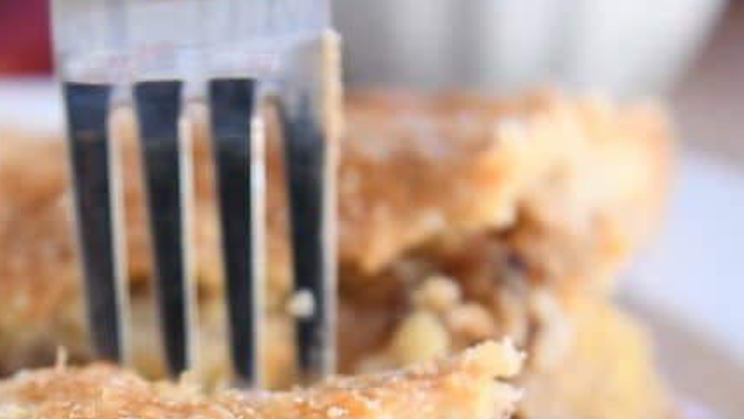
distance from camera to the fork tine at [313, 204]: 0.24 m
